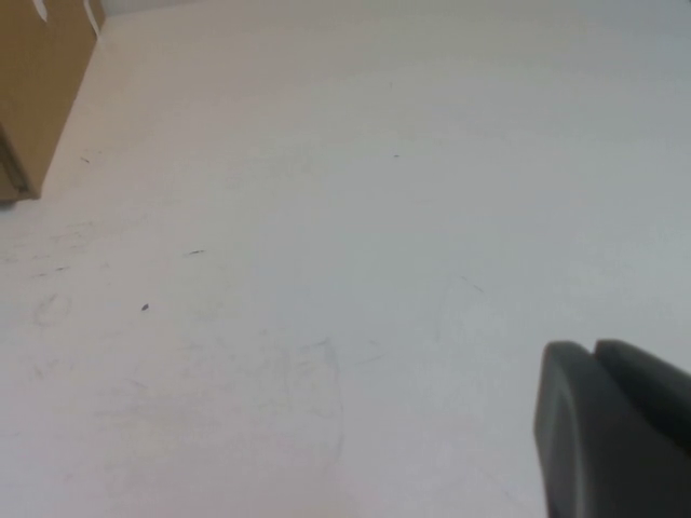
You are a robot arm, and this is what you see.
Prompt: In this picture, how far from the camera is the spot at (x=422, y=236), in mm?
Response: ~361 mm

Prompt: Estimate how far from the lens the spot at (x=41, y=39) is. (in mm)
Response: ~520 mm

Prompt: Which is nearest the camera out of the spot at (x=511, y=273) and the spot at (x=519, y=21)?
Response: The spot at (x=511, y=273)

Prompt: What distance is the spot at (x=150, y=427) from the camera at, in mm?
Response: ~286 mm

Prompt: The spot at (x=510, y=177) is how far from the camera, in mm?
Response: ~393 mm

Prompt: What's the distance to the spot at (x=256, y=484) from the camera position, in mm?
Response: ~257 mm

